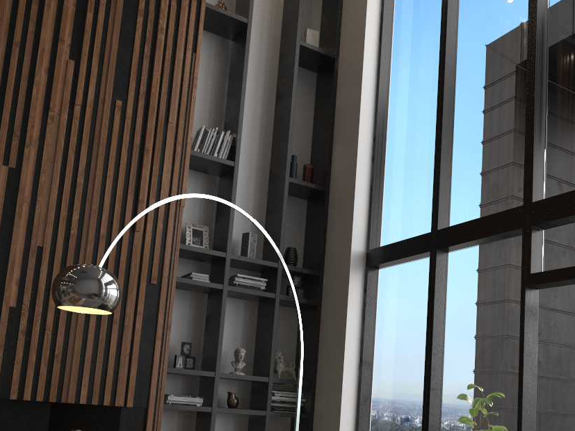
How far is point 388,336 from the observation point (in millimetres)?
5058

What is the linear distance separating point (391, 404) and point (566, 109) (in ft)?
8.18

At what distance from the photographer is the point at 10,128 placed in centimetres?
446

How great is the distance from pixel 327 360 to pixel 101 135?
263 centimetres

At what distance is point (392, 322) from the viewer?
16.6 feet

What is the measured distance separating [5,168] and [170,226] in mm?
1234

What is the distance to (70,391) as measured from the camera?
417 cm

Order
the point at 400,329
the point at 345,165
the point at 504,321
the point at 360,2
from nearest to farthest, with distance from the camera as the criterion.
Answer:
the point at 504,321
the point at 400,329
the point at 345,165
the point at 360,2

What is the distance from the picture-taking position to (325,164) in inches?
237

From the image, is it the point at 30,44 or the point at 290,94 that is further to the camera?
the point at 290,94

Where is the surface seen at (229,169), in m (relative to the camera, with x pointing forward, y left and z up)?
(5.55, 0.52, 0.39)

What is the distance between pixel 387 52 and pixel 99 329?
3.65 metres

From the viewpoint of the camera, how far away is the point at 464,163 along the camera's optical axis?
188 inches

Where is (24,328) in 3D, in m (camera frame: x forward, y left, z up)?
(4.15, 1.83, -0.78)

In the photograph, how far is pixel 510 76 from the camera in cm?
458

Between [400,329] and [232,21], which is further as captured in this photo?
[232,21]

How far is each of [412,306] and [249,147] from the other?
2.23 m

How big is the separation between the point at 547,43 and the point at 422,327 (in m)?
2.15

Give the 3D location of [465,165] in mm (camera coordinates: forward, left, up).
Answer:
(4756, -1347, 369)

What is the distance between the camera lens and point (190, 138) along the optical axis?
512 cm

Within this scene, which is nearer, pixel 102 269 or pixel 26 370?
pixel 102 269

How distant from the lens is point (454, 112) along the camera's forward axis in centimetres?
502

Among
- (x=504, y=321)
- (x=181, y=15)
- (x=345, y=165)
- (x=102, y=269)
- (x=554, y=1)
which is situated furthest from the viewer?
(x=345, y=165)
